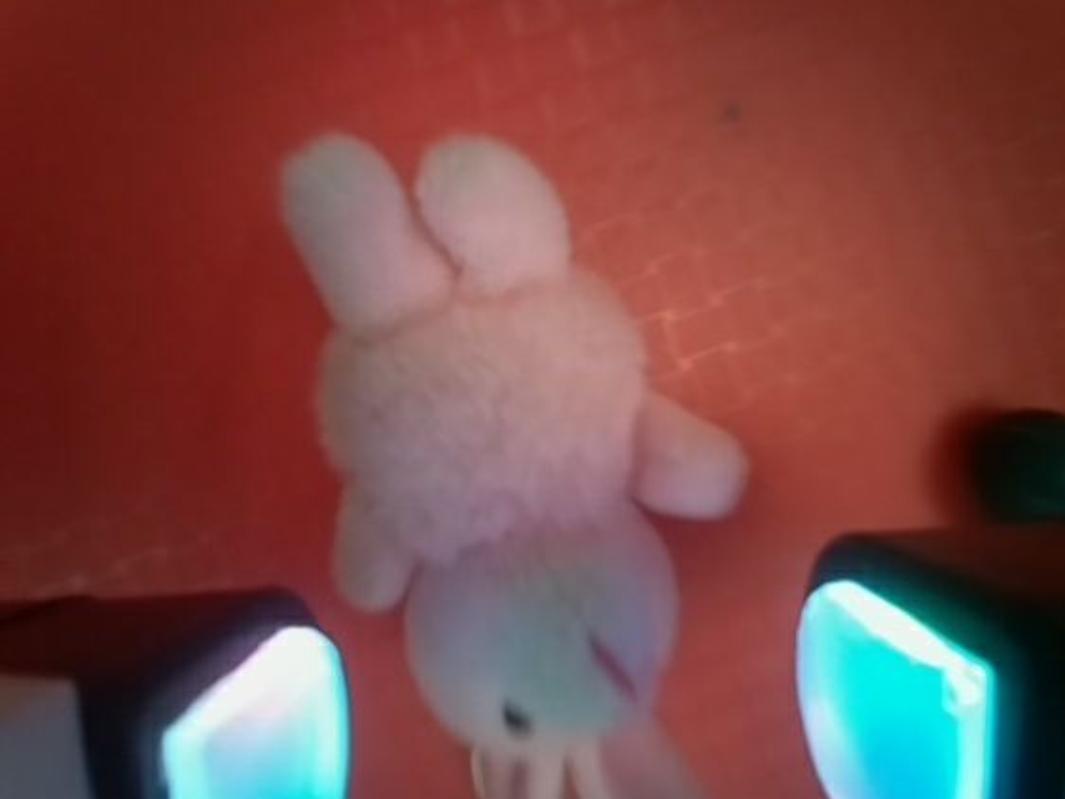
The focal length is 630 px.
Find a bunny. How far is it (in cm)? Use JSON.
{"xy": [499, 438], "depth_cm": 6.9}
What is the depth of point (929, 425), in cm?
10.4
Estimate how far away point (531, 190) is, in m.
0.069
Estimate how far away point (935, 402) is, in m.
0.104
